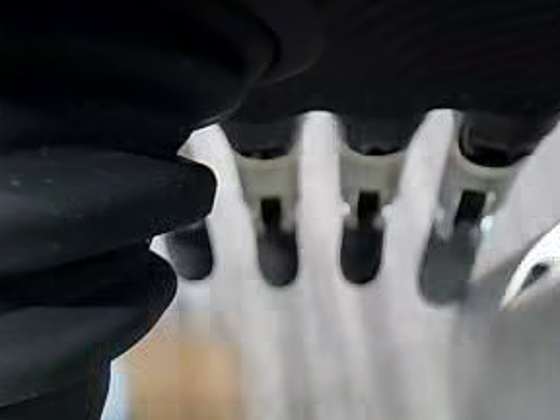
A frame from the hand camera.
i need the depth for the spot at (457, 102)
Measure in millimeters.
Answer:
110 mm, roughly.
Does the spot at (399, 100) sit beyond the 80 mm mark from the camera? True or false?
Answer:
True
does the spot at (368, 419) sit closer to the lens than the spot at (162, 88) does
True or false?
Answer:
False
How far does the spot at (242, 14) lie from the point of view of this shot? Measure in millimeters.
Answer:
70 mm.
How much distance separates the camera from the spot at (104, 244)? Measure in millimeters.
Answer:
The spot at (104, 244) sits about 63 mm away.
What's the depth of the spot at (166, 170) in this frame? Measure in millimeters.
Answer:
70 mm or so.
